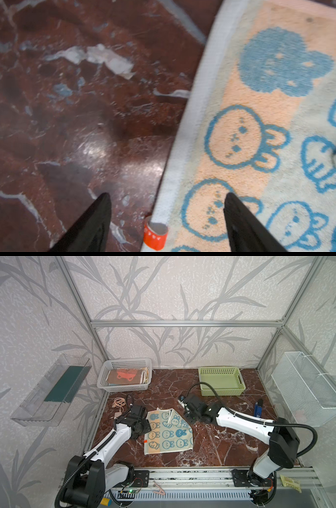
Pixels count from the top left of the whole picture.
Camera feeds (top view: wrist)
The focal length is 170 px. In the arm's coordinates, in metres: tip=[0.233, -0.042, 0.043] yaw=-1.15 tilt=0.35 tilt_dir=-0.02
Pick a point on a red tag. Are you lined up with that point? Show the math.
Red tag: at (154, 236)
Where the gripper would land: (158, 169)
Gap right in the image ≈ -0.005 m
Gap up in the image ≈ -0.047 m
Image right, in the arm's axes = (cos(yaw), sin(yaw)) = (cos(-1.15), sin(-1.15)) = (0.408, -0.913)
Image up, in the arm's axes = (-sin(yaw), cos(yaw)) = (0.913, 0.408)
Move = gap right × image right + gap up × image up = -0.005 × (0.408, -0.913) + (-0.047) × (0.913, 0.408) = (-0.045, -0.015) m
Target = tip + move = (0.233, -0.042) + (-0.045, -0.015) = (0.188, -0.057) m
Distance to move = √((-0.045)² + (-0.015)²) = 0.047 m
Lined up (within 0.02 m)? 0.047 ≥ 0.02, so no
